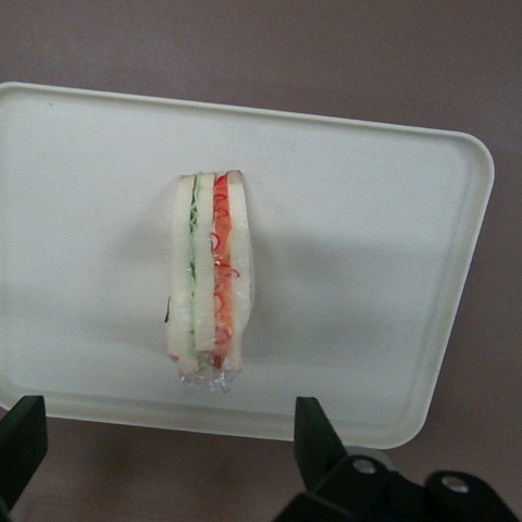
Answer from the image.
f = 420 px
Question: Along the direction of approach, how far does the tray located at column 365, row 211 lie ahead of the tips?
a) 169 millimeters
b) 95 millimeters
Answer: a

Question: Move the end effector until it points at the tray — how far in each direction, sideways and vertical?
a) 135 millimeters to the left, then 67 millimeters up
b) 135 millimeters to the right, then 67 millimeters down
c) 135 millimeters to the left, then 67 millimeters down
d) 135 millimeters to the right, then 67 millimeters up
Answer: d

